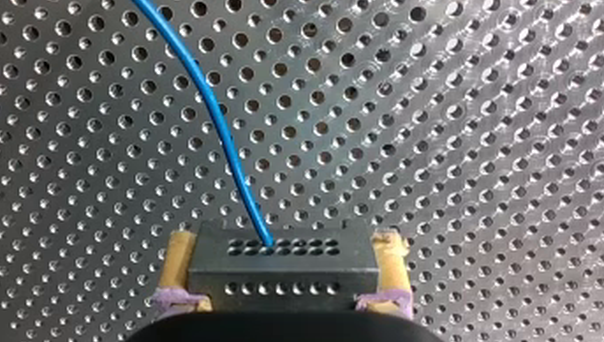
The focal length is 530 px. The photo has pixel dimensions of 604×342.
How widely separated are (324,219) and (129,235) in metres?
0.136

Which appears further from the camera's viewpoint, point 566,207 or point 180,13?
point 566,207

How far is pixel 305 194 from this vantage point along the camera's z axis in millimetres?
348

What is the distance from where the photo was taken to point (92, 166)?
0.339 meters

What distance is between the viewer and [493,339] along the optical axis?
403 millimetres

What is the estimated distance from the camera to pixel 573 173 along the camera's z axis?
34.4cm

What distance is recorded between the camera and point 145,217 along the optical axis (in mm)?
355

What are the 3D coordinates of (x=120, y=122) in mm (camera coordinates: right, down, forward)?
(-113, -30, 325)

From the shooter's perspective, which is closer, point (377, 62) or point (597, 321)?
point (377, 62)

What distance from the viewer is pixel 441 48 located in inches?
12.10

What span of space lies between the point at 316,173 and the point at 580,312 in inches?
8.70

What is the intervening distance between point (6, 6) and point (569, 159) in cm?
34.7

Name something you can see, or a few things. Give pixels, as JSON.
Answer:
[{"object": "blue cable", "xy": [203, 87]}, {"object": "black connector block", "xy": [277, 268]}]

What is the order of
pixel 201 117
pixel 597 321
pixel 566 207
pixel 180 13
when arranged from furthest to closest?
pixel 597 321 > pixel 566 207 > pixel 201 117 > pixel 180 13

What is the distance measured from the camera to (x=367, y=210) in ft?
1.164

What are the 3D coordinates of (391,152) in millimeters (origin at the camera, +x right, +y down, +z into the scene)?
(57, -12, 339)

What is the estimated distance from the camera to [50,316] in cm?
39.3

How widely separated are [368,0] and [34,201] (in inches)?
9.87
